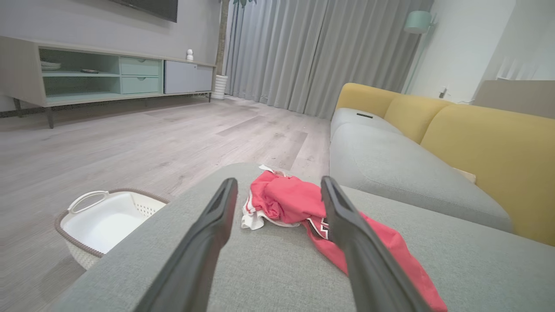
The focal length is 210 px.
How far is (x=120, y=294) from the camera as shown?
8.47 inches

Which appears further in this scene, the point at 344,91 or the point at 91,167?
the point at 344,91

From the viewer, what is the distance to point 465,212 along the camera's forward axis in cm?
67.1

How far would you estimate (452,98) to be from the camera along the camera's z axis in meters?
1.873

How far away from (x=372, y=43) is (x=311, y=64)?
0.980 metres

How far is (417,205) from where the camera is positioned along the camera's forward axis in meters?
0.693

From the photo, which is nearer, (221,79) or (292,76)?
(221,79)

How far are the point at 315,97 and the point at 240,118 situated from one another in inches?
70.21

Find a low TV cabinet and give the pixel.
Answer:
[99, 78]

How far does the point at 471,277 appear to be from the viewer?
0.983 ft

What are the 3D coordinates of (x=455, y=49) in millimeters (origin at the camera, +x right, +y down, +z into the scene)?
(1776, -1166, 2031)

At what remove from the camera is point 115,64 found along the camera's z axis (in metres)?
1.592

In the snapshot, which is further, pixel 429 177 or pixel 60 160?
pixel 60 160

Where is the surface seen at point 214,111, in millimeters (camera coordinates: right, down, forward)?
(-776, -669, 2596)

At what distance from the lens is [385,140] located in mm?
1189

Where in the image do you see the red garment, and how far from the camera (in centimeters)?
(295, 201), 31.9 centimeters

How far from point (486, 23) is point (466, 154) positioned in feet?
4.749

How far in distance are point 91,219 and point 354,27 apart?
392.8 cm

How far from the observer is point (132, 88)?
1.772 metres
